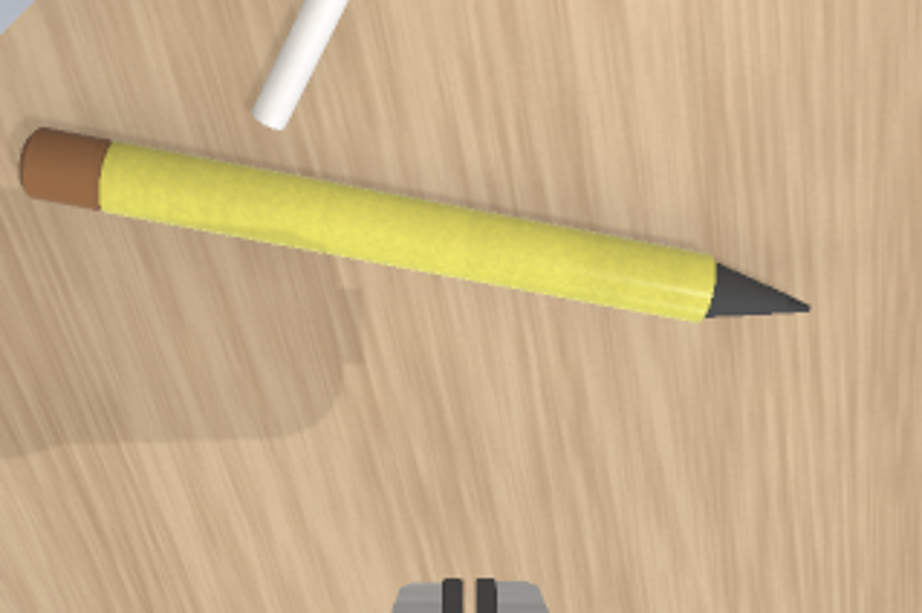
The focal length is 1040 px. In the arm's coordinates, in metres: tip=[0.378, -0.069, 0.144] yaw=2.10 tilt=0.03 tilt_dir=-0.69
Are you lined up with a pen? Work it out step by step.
Pen: pixel (388, 229)
Spot straight below the gripper: (477, 330)
Offset right in the image ≈ -0.011 m
Offset up in the image ≈ 0.019 m
Image right, in the arm's axes = (cos(yaw), sin(yaw)) = (cos(2.10), sin(2.10)) = (-0.505, 0.863)
Image up, in the arm's axes = (-sin(yaw), cos(yaw)) = (-0.863, -0.505)
Move = offset right × image right + offset up × image up = -0.011 × (-0.505, 0.863) + 0.019 × (-0.863, -0.505) = (-0.011, -0.019) m
Goal = tip + move = (0.378, -0.069) + (-0.011, -0.019) = (0.367, -0.088) m
Distance to move = √((-0.011)² + (-0.019)²) = 0.022 m
Lined up (within 0.02 m)? 0.022 ≥ 0.02, so no
